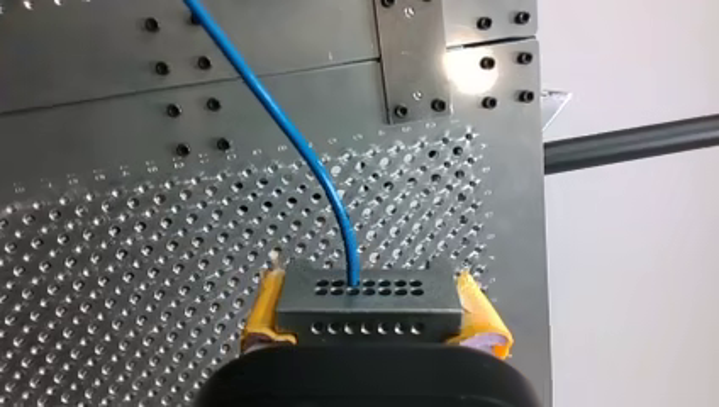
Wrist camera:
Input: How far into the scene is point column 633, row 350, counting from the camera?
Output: That's 93.8 centimetres.
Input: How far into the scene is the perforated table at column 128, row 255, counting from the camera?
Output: That's 41.1 centimetres.
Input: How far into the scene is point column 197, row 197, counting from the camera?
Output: That's 40.4 centimetres.
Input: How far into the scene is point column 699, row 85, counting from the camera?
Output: That's 52.6 centimetres.
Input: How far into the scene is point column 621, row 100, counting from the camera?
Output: That's 51.5 centimetres.
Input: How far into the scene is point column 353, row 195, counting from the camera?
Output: That's 41.8 centimetres.
